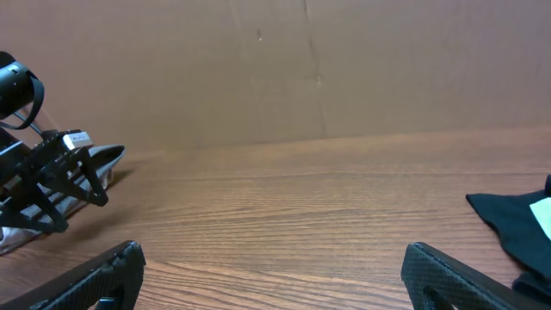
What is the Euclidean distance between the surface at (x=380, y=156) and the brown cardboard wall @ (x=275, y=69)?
27.3 centimeters

